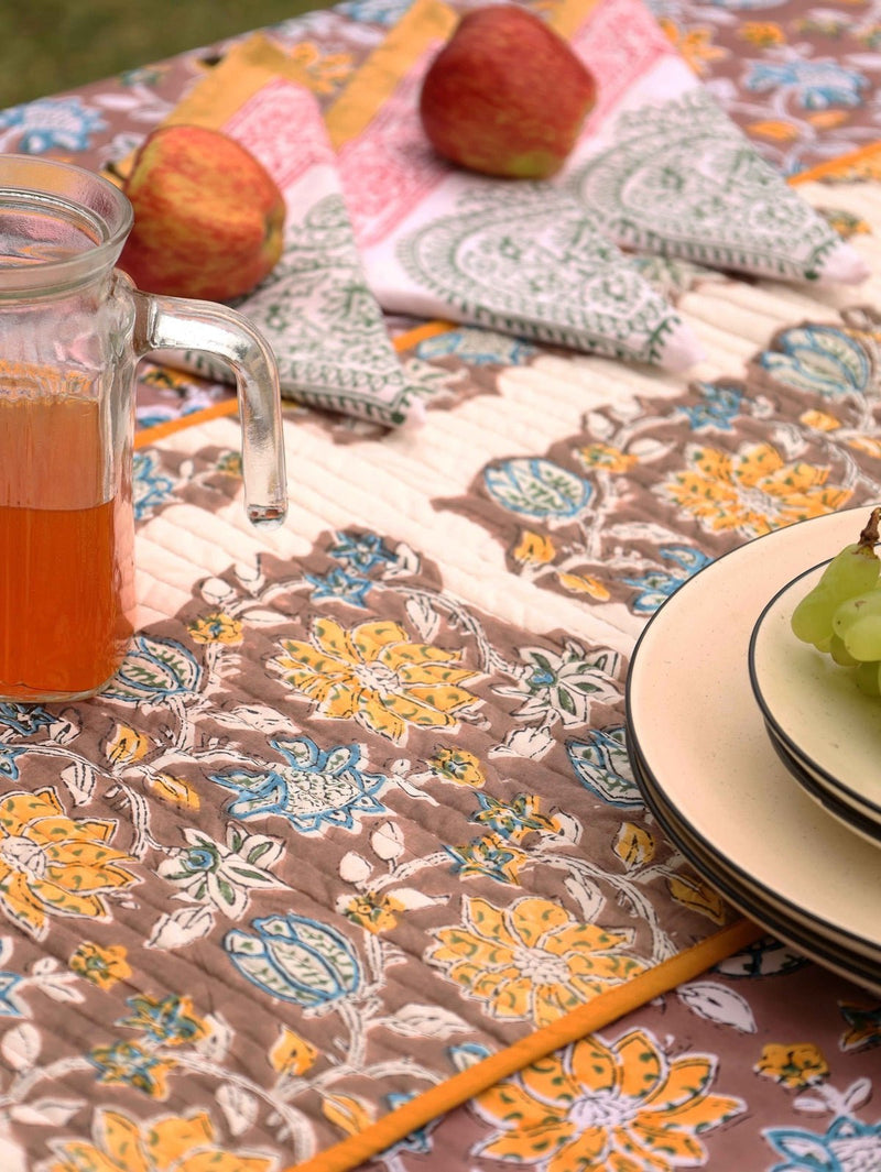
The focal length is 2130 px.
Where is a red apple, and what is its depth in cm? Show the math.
Pixel: (200, 215)
Endpoints: (180, 126), (221, 299)
Size in pixels = √((221 − 180)² + (299 − 126)²) = 178 px
Physical size ≈ 7.5 cm
Depth = focal length × physical size / size in pixels = 2130 × 7.5 / 178 = 89.7 cm
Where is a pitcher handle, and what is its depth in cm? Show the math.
Pixel: (250, 381)
Endpoints: (119, 273), (285, 515)
Size in pixels = √((285 − 119)² + (515 − 273)²) = 293 px
Physical size ≈ 9.7 cm
Depth = focal length × physical size / size in pixels = 2130 × 9.7 / 293 = 70.5 cm
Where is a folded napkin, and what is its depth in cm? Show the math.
Pixel: (313, 253)
Endpoints: (243, 42), (356, 415)
Size in pixels = √((356 − 243)² + (415 − 42)²) = 390 px
Physical size ≈ 17.2 cm
Depth = focal length × physical size / size in pixels = 2130 × 17.2 / 390 = 93.9 cm
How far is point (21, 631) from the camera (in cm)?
69.4
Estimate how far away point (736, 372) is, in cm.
91.2
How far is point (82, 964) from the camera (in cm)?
63.0
